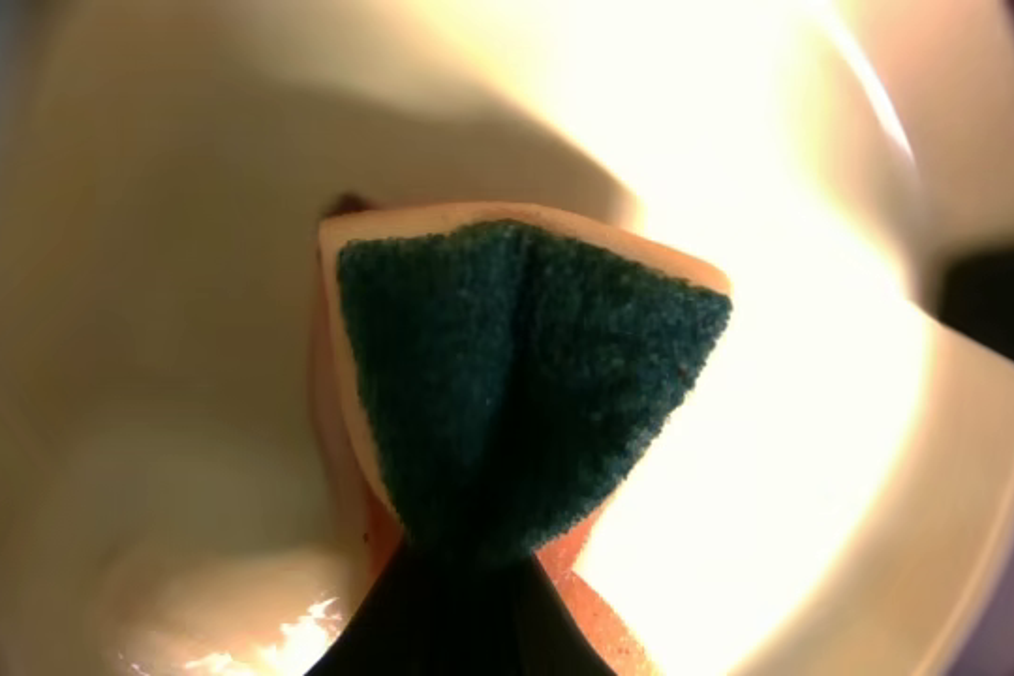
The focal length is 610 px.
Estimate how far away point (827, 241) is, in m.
0.13
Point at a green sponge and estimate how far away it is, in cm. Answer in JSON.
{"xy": [534, 344], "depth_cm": 8.3}
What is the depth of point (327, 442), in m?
0.10
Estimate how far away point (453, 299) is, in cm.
8.0
